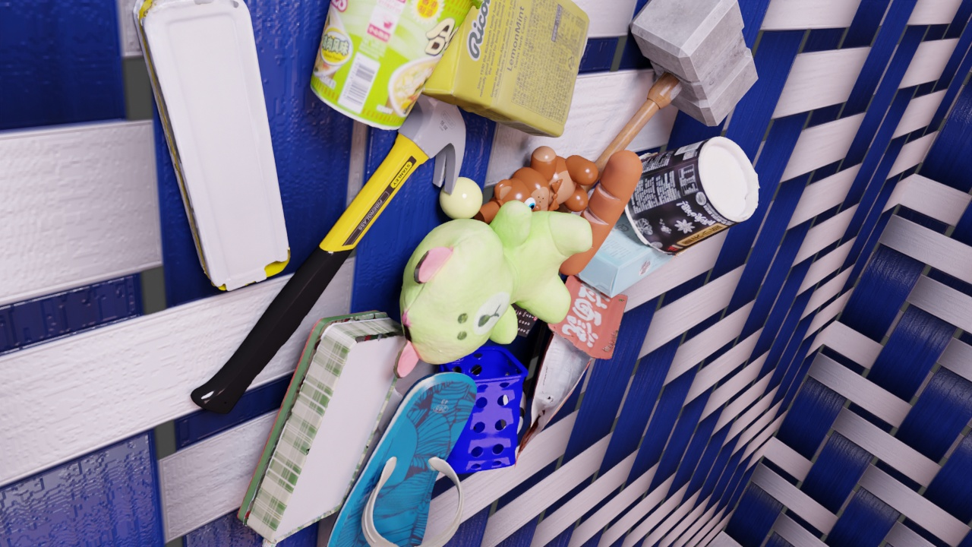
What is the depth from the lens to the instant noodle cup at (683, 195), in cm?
84.9
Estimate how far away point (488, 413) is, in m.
0.735
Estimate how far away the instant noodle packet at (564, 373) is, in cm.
89.8
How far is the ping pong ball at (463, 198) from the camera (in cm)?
64.8
